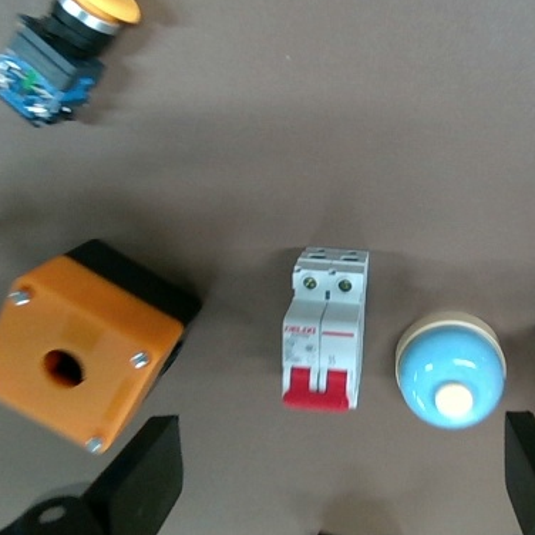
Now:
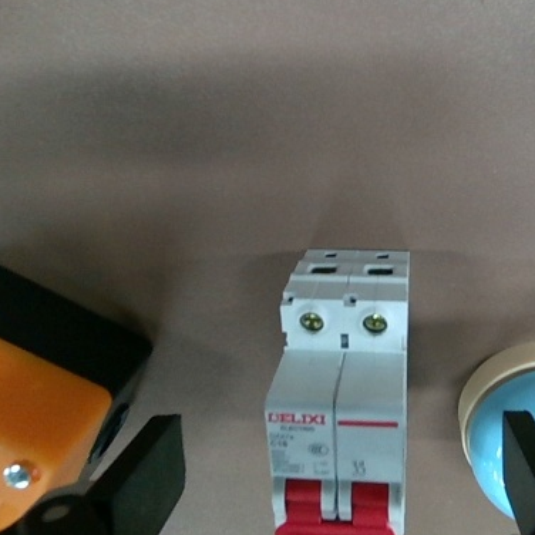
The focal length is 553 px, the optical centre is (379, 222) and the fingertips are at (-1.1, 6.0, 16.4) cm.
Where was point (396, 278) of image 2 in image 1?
[359, 262]
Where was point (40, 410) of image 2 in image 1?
[149, 327]
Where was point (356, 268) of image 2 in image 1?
[336, 257]
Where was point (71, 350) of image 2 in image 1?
[159, 299]
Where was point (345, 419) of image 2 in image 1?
[326, 331]
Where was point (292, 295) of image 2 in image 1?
[299, 267]
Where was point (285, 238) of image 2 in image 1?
[293, 238]
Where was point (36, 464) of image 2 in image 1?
[151, 353]
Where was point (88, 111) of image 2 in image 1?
[184, 141]
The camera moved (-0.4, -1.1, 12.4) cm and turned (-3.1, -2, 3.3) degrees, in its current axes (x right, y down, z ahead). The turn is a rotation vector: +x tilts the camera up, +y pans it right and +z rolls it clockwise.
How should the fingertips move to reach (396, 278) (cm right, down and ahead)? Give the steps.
Same point in image 1: (359, 262)
Lens distortion: small
Without the rotation = (359, 262) rotated by (3.1, 2, -3.3) degrees = (380, 233)
Shift in y = 233 - 278 = -45 px
Pixels from centre = 233 - 222 = 11 px
Depth = (focal length · move down - pixels from centre · move ahead) / shift = (553 · (-1.1) - 11 · 12.4) / (-45) = (-608.3 - 136.4) / (-45) = -744.7 / (-45) = 16.5 cm
Right of the camera = (x - centre x) · depth / focal length = (396 - 379) · 16.5 / 553 = 0.5 cm
Down from the camera = (y - centre y) · depth / focal length = (278 - 222) · 16.5 / 553 = 1.7 cm
From the fingertips = (right, down, depth) - fingertips = (0.5, 1.7, 16.5) - (-1.1, 6.0, 16.4) = (1.6, -4.3, 0.1) cm
Would the fingertips close on that exact spot? no
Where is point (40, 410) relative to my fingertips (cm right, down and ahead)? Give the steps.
Same point in image 1: (149, 327)
Lens distortion: small
Without the rotation = (149, 327) rotated by (3.1, 2, -3.3) degrees = (179, 307)
Shift in x = 179 - 40 = 139 px
Pixels from centre = 179 - 379 = -200 px
Depth = (focal length · move right - pixels from centre · move ahead) / shift = (553 · (-0.4) - (-200) · 12.4) / 139 = (-221.2 - (-2480)) / 139 = 2258.8 / 139 = 16.3 cm
Right of the camera = (x - centre x) · depth / focal length = (40 - 379) · 16.3 / 553 = -10.0 cm
Down from the camera = (y - centre y) · depth / focal length = (410 - 222) · 16.3 / 553 = 5.5 cm
From the fingertips = (right, down, depth) - fingertips = (-10.0, 5.5, 16.3) - (-1.1, 6.0, 16.4) = (-8.9, -0.5, -0.1) cm
Would the fingertips close on that exact spot? no
